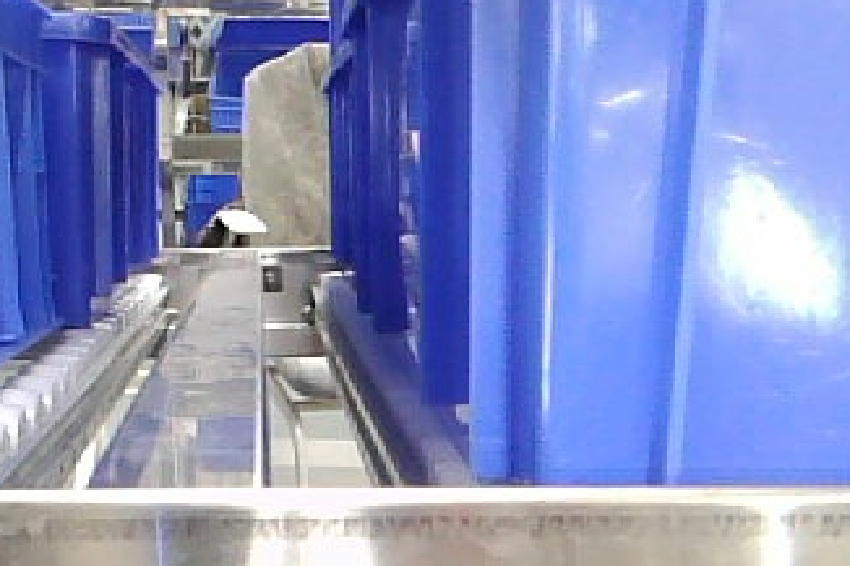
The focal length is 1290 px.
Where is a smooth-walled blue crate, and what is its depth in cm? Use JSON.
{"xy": [100, 79], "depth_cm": 77.7}
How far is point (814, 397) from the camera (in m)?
0.282
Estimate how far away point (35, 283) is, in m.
0.658
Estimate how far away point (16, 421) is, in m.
0.525
